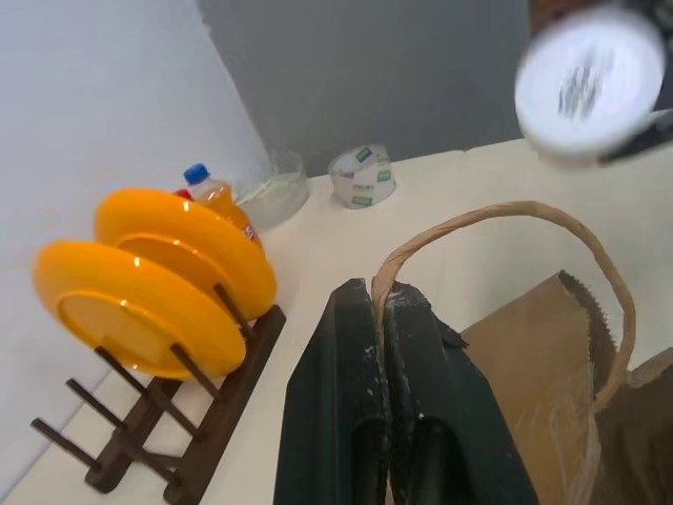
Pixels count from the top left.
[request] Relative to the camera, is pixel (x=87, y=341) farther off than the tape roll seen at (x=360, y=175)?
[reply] nope
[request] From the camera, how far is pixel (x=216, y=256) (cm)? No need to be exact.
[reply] 35 centimeters
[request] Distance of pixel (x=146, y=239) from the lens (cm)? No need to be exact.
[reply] 35 centimeters
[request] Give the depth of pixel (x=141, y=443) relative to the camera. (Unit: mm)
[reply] 388 millimeters
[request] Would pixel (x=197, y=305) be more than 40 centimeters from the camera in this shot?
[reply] nope
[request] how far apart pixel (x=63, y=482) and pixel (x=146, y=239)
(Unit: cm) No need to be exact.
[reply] 26 centimeters
